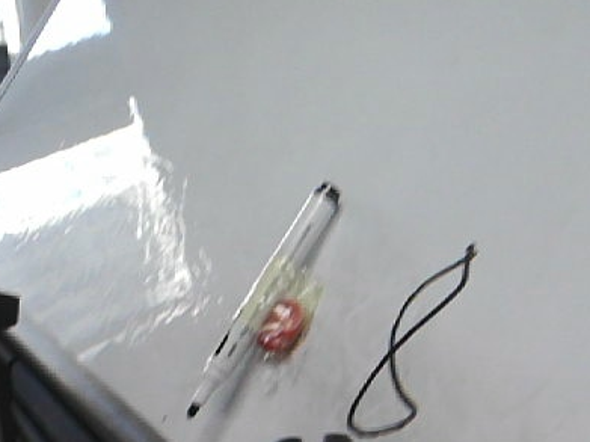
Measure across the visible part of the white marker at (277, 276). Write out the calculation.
Actual span ≈ 14.6 cm
Endpoints: (189, 416), (334, 187)
Span in pixels = sqrt((334 - 189)^2 + (416 - 187)^2) = 271 px
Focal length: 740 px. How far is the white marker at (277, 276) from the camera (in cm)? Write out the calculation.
Depth = focal length * actual span / span in pixels = 740 * 14.6 / 271 = 39.9 cm
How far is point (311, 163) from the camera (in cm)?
43.2
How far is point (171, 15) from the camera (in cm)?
62.8
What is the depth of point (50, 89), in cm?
75.3
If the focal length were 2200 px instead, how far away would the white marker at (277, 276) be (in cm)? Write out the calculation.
Depth = focal length * actual span / span in pixels = 2200 * 14.6 / 271 = 118.5 cm
